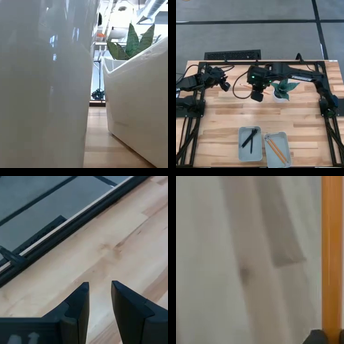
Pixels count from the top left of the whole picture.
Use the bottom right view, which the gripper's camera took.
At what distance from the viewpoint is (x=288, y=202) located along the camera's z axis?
1.221 ft

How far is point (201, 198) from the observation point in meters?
0.40

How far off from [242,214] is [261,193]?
0.04 m

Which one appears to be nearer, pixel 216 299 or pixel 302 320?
pixel 302 320

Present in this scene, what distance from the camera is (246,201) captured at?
1.262ft

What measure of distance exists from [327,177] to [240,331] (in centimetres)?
27.5

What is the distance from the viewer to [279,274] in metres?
0.35

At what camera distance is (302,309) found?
1.104 feet

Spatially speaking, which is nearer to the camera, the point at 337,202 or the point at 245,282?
the point at 337,202

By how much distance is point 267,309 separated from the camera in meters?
0.35

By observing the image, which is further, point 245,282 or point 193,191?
point 193,191

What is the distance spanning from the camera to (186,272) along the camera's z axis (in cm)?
38.0

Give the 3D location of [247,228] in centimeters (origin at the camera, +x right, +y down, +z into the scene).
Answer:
(-1.4, -3.8, 37.6)

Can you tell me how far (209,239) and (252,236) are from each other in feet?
0.18

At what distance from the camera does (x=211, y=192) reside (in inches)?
15.67

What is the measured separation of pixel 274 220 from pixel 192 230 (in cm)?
10.7

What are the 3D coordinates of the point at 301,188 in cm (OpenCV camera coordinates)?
(5.4, -9.1, 37.3)
